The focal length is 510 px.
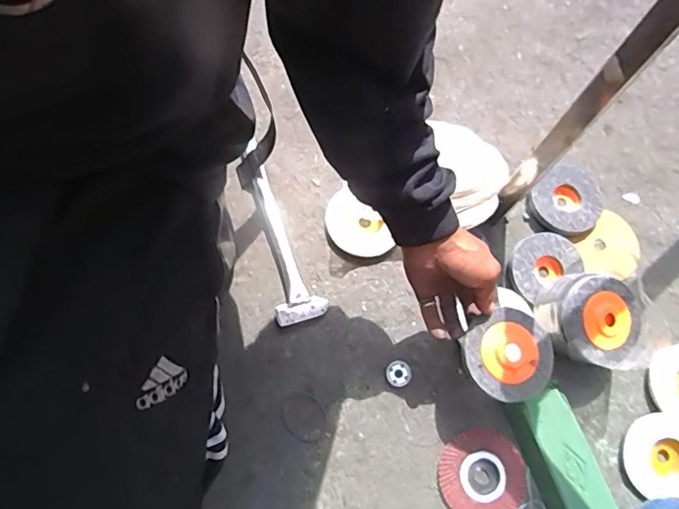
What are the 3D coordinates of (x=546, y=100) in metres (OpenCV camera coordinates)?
(0.301, -0.223, 0.735)

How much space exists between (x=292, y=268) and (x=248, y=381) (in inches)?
5.63

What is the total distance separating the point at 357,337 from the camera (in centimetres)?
61.9

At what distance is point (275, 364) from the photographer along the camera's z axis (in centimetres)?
60.9

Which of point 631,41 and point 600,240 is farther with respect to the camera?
point 600,240

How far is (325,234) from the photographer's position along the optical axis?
660 mm

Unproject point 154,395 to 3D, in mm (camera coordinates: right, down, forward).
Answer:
(-135, 103, 375)

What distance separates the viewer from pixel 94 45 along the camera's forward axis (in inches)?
13.27

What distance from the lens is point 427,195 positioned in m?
0.438

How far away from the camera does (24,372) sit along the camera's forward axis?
1.105 feet

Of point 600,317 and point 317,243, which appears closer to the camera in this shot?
point 600,317

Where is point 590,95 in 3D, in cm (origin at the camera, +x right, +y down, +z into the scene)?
(21.8, -13.8, 43.8)

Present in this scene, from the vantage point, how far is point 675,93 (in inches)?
29.14

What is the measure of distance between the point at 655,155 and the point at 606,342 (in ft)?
1.077

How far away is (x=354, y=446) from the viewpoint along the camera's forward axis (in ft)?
1.890

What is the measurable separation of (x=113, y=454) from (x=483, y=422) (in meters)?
0.396

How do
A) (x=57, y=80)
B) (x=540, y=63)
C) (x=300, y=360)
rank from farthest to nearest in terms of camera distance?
(x=540, y=63)
(x=300, y=360)
(x=57, y=80)

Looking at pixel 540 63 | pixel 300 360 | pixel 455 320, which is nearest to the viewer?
pixel 455 320

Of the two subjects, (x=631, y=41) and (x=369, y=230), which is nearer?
(x=631, y=41)

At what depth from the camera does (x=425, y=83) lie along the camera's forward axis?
376mm

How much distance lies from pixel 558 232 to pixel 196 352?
474 millimetres

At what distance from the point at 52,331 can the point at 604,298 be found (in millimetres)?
527

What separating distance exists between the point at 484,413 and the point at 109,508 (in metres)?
0.401
